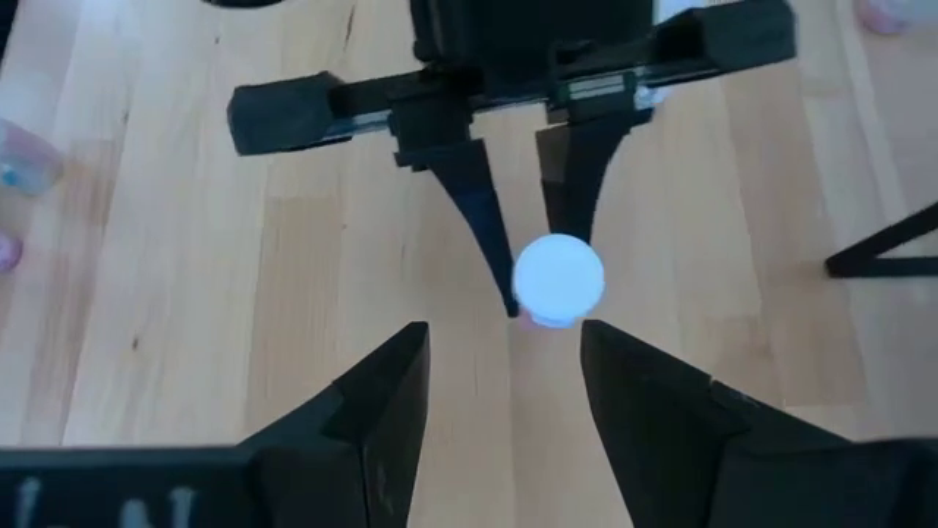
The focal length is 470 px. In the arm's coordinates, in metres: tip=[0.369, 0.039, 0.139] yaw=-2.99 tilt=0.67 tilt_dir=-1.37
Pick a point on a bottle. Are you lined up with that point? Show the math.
Bottle: at (31, 159)
Going straight down, the gripper lands at: (500, 380)
Error right in the picture ≈ -0.273 m
Error up in the picture ≈ 0.123 m
Picture right, in the arm's axes = (cos(yaw), sin(yaw)) = (cos(-2.99), sin(-2.99)) = (-0.989, -0.151)
Picture up, in the arm's axes = (-sin(yaw), cos(yaw)) = (0.151, -0.989)
Move = error right × picture right + error up × picture up = -0.273 × (-0.989, -0.151) + 0.123 × (0.151, -0.989) = (0.289, -0.080) m
Target = tip + move = (0.369, 0.039) + (0.289, -0.080) = (0.658, -0.041) m
Distance to move = √(0.289² + (-0.080)²) = 0.300 m
Lined up (within 0.02 m)? 0.300 ≥ 0.02, so no
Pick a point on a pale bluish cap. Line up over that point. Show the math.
Pale bluish cap: at (559, 279)
Going straight down, the gripper lands at: (500, 380)
Error right in the picture ≈ 0.014 m
Error up in the picture ≈ 0.021 m
Picture right, in the arm's axes = (cos(yaw), sin(yaw)) = (cos(-2.99), sin(-2.99)) = (-0.989, -0.151)
Picture up, in the arm's axes = (-sin(yaw), cos(yaw)) = (0.151, -0.989)
Move = error right × picture right + error up × picture up = 0.014 × (-0.989, -0.151) + 0.021 × (0.151, -0.989) = (-0.011, -0.023) m
Target = tip + move = (0.369, 0.039) + (-0.011, -0.023) = (0.358, 0.016) m
Distance to move = √((-0.011)² + (-0.023)²) = 0.025 m
Lined up to begin with (within 0.02 m)? 0.025 ≥ 0.02, so no
